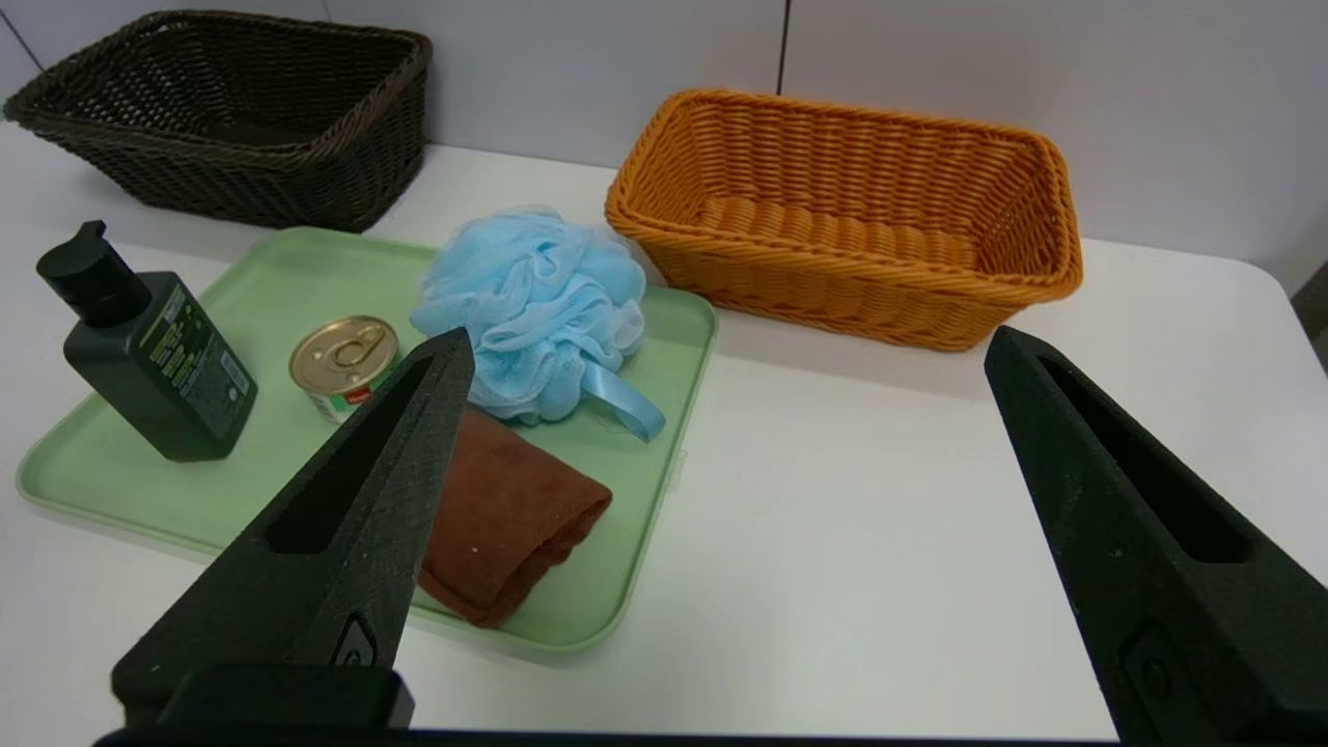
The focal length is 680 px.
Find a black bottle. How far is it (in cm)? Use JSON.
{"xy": [149, 354], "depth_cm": 34.2}
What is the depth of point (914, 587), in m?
0.348
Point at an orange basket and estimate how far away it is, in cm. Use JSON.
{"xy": [859, 221], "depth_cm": 54.5}
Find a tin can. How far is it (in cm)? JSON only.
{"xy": [343, 359], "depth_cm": 41.3}
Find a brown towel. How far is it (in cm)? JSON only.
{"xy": [523, 504], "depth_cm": 32.0}
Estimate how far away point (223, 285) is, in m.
0.503
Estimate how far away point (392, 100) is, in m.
0.513
